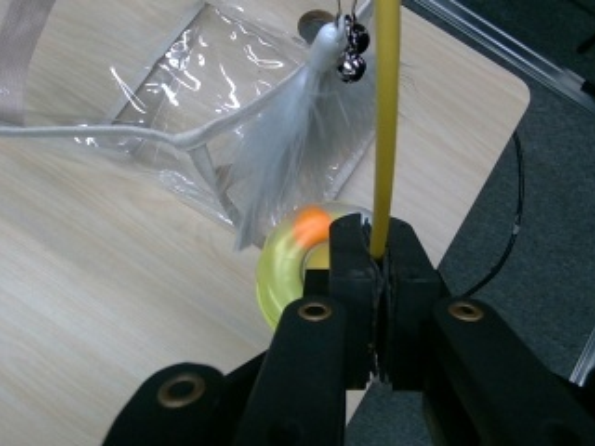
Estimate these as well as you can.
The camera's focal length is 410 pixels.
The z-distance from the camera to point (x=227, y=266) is 406 mm.
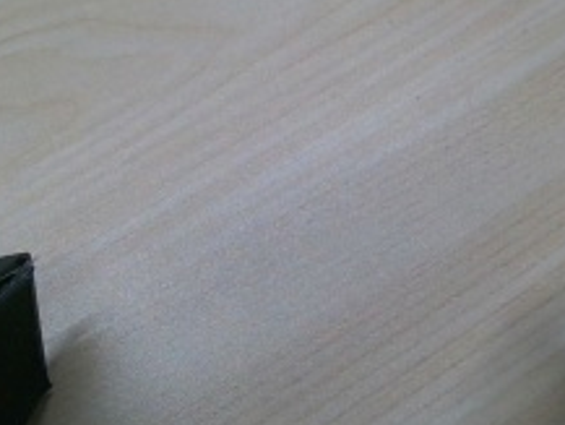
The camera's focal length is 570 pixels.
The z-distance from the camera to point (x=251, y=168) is 118 mm.
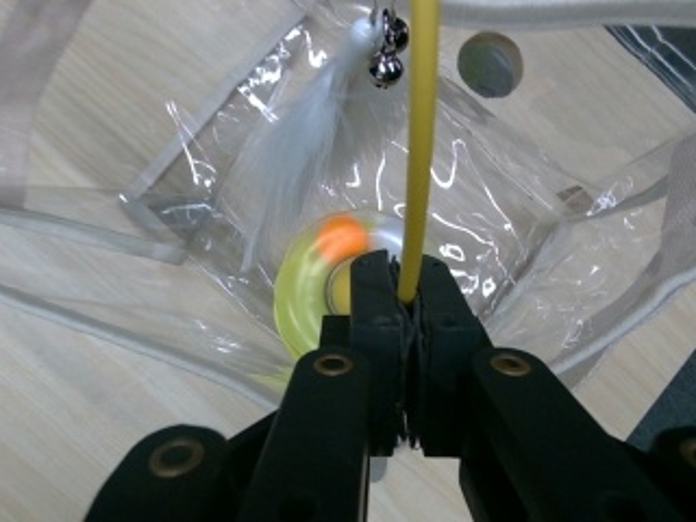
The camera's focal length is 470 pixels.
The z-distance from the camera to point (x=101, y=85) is 316 mm.
